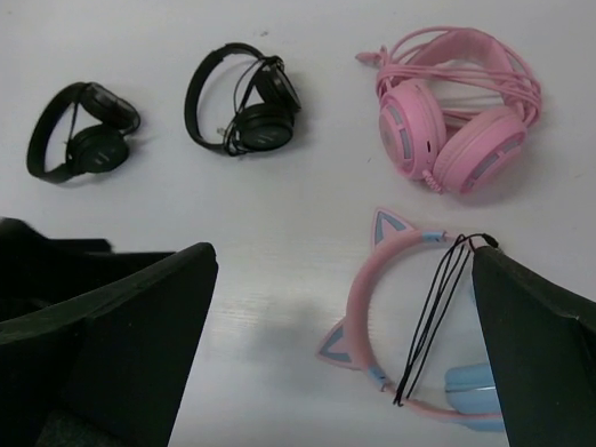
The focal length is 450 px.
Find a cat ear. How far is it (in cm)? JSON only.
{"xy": [332, 351], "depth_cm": 47.4}
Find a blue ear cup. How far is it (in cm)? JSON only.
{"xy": [469, 383], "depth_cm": 38.0}
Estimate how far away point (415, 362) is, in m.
0.456
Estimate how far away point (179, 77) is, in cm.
65.4
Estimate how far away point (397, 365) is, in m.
0.459
